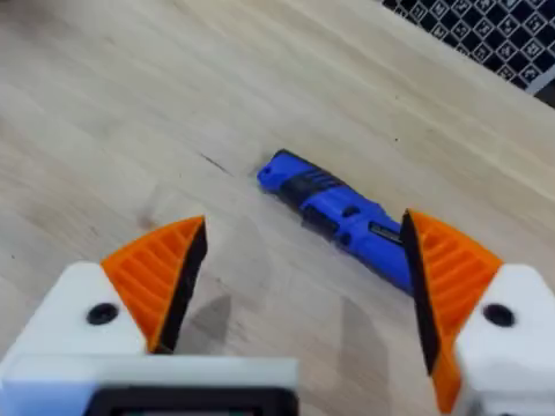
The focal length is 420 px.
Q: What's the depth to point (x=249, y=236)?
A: 39.4 cm
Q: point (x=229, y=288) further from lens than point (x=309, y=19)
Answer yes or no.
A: no
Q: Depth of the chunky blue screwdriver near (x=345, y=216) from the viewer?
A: 37.7 cm
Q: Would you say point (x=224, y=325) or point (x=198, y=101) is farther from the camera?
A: point (x=198, y=101)
